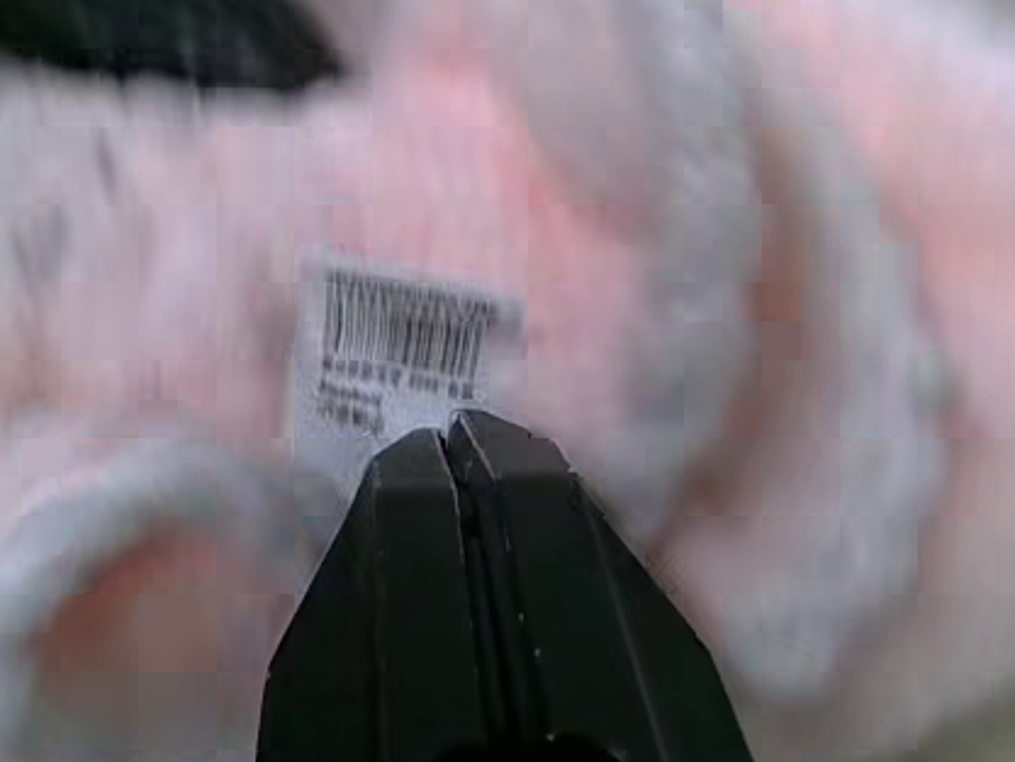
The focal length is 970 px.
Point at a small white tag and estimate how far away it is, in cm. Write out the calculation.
Position in the image: (397, 351)
Opposite edges: (292, 367), (486, 405)
Size in the image = sqrt((486 - 292)^2 + (405 - 367)^2) = 198 px
Physical size ≈ 2.3 cm
Distance from the camera = focal length * physical size / size in the image = 970 * 2.3 / 198 = 11.3 cm
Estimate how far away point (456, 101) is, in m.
0.12
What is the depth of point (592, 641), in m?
0.06
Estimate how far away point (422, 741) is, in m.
0.06
